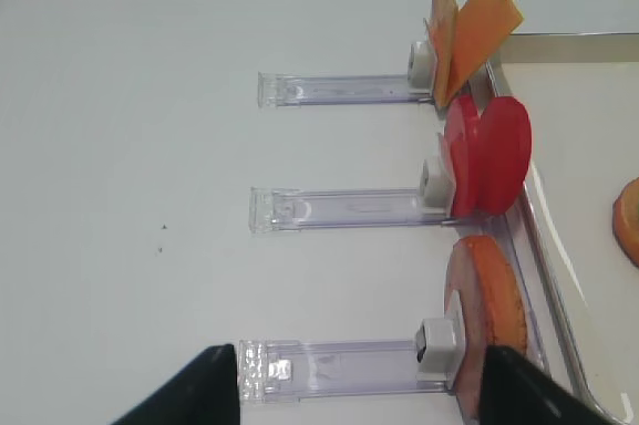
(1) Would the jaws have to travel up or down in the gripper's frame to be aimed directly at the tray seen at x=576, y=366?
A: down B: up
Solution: A
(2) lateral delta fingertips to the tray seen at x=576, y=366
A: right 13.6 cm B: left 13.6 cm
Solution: A
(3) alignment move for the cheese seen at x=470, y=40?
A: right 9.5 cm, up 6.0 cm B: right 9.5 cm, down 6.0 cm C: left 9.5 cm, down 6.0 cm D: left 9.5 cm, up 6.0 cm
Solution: A
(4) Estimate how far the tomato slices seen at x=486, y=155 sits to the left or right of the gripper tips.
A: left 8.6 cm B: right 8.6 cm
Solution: B
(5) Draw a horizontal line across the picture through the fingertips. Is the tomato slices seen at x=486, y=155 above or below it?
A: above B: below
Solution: A
